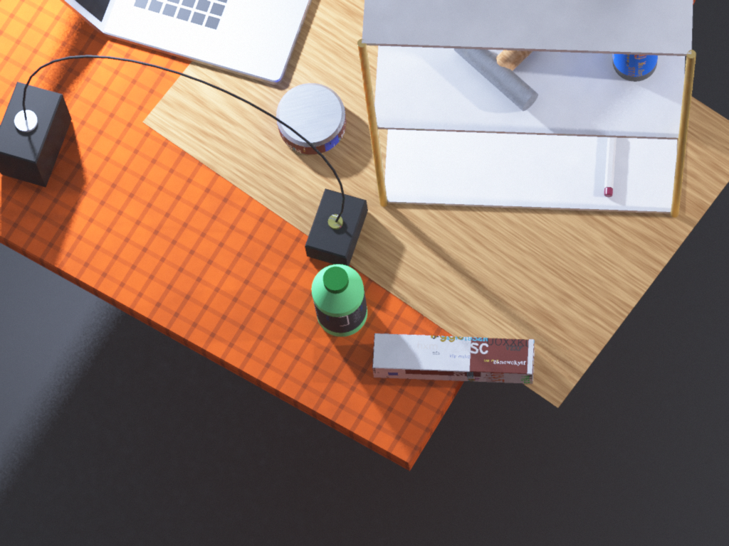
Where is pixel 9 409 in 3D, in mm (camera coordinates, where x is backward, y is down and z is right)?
(-4661, 199, -514)

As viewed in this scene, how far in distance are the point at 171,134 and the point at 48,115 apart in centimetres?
16.5

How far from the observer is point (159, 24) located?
4.039m

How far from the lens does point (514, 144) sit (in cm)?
396.5

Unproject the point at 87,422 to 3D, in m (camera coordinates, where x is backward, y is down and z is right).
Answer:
(-4.648, 0.216, -0.401)

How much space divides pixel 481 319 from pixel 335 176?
26.7 centimetres

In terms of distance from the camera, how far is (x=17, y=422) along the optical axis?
4.654m

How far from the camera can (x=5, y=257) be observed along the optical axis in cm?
474.0

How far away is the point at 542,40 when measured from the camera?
3479mm

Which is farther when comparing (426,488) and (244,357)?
(426,488)

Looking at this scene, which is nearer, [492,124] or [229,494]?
[492,124]

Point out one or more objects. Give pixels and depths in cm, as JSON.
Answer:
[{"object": "can", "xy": [312, 118], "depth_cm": 396.0}, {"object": "pencil", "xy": [610, 167], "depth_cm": 393.8}]

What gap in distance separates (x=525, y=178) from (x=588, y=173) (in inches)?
3.07

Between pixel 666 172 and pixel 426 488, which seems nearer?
pixel 666 172

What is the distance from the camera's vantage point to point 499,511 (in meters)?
4.571

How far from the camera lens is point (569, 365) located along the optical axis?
3874mm

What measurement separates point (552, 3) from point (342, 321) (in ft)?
1.806

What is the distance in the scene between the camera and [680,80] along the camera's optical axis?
3718mm
